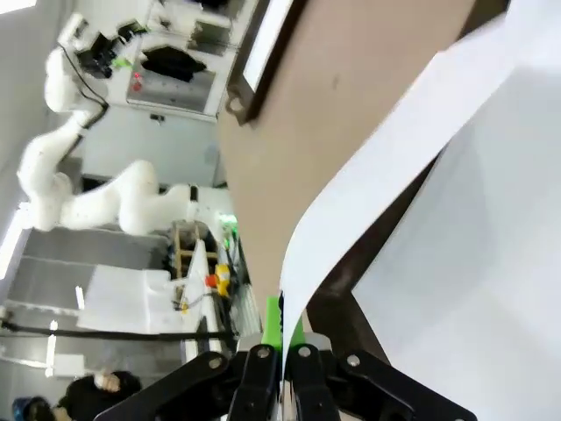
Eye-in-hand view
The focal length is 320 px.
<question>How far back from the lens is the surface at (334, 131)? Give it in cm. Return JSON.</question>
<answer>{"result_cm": 36.5}</answer>
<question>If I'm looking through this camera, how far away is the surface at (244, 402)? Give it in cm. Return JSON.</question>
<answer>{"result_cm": 7.7}</answer>
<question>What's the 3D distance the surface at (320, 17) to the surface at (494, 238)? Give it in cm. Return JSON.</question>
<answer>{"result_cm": 42.8}</answer>
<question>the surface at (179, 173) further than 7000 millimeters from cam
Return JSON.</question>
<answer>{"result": false}</answer>
